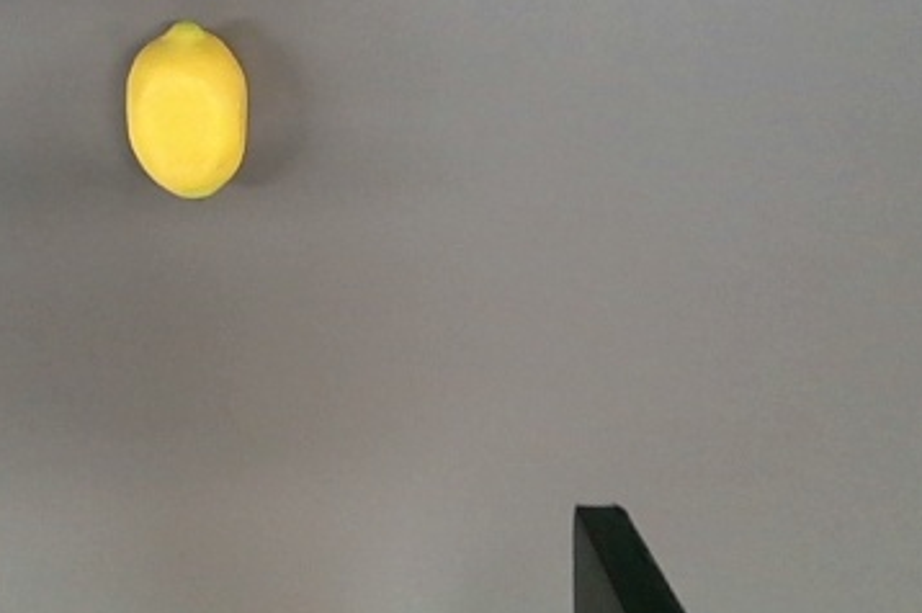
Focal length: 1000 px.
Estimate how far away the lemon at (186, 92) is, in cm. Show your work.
Physical size: about 8.9 cm
Opposite edges: (186, 21), (186, 197)
Size in pixels = 197 - 21 = 176 px
Depth = focal length * physical size / size in pixels = 1000 * 8.9 / 176 = 50.6 cm
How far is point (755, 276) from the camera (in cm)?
57.0
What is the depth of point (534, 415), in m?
0.60
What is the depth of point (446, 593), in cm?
64.3
